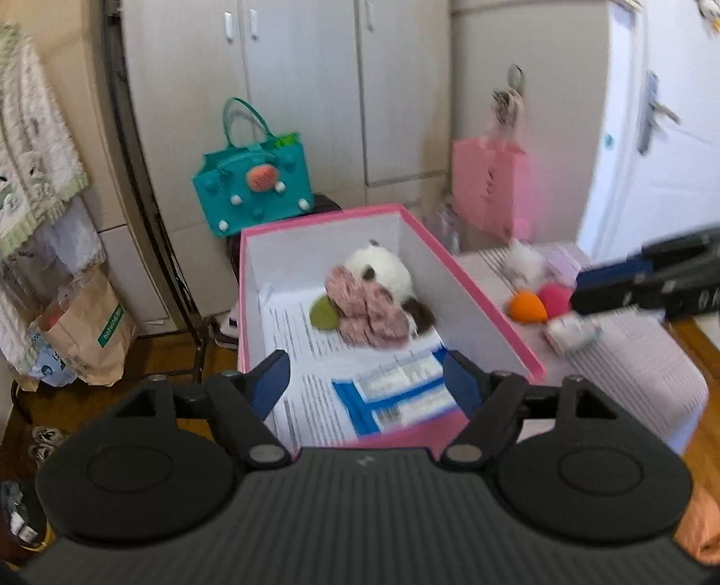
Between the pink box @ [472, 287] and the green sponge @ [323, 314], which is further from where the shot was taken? the green sponge
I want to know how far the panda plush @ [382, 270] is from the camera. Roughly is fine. 39 centimetres
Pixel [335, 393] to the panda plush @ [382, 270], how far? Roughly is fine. 15 centimetres
